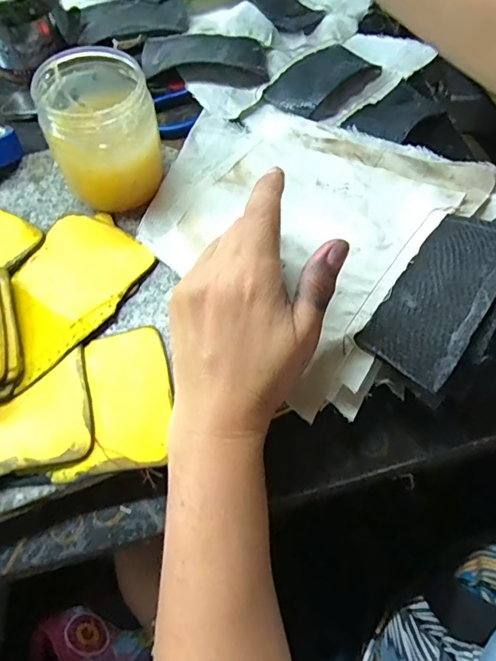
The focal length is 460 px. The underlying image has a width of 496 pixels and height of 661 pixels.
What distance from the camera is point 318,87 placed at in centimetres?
41.6

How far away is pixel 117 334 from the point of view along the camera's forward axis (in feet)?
0.993

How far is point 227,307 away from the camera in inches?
9.28

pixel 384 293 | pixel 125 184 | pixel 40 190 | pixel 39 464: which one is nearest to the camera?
pixel 39 464

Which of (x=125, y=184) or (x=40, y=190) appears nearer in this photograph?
(x=125, y=184)

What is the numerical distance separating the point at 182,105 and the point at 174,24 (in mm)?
93

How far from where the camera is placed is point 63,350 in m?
0.290

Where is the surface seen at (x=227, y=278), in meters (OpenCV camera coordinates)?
(-0.011, -0.027, 0.237)

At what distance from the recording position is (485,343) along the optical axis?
25.9 cm

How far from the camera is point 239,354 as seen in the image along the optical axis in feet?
0.774

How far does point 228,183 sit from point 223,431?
7.70 inches

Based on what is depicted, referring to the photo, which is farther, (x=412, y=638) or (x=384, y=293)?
(x=412, y=638)

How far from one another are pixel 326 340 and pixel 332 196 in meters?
0.115

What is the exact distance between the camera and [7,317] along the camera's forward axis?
0.285m

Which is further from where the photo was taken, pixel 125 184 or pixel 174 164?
pixel 174 164

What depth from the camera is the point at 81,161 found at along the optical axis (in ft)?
0.987

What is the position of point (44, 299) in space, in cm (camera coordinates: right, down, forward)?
(-13.6, -2.1, 30.5)

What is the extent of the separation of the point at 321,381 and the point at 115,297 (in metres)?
0.147

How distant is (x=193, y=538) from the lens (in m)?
0.228

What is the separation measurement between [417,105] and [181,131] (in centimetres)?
21.6

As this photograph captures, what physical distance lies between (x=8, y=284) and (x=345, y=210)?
0.232 metres

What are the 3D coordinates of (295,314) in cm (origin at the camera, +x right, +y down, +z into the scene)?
(2.4, -0.8, 23.7)

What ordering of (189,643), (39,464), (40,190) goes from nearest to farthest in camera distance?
(189,643) < (39,464) < (40,190)
